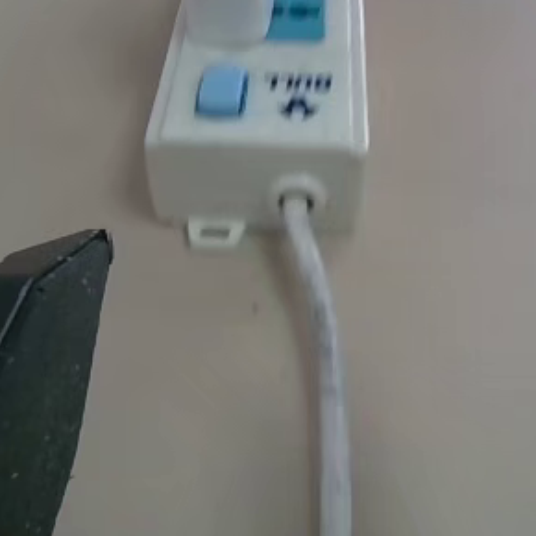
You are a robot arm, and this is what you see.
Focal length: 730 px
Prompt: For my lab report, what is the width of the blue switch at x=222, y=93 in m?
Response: 0.012 metres.

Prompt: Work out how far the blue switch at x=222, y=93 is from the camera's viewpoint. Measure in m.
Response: 0.188 metres.

